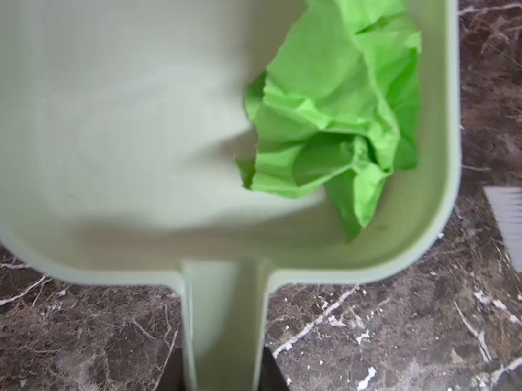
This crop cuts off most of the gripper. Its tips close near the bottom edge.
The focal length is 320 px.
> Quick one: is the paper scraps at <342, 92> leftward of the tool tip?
No
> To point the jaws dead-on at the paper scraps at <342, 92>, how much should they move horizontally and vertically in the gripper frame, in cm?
right by 3.7, up by 6.7
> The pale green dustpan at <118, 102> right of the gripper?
No
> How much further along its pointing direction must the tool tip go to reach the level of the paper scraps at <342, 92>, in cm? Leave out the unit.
3.4
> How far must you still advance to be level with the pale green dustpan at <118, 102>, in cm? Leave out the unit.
4.2
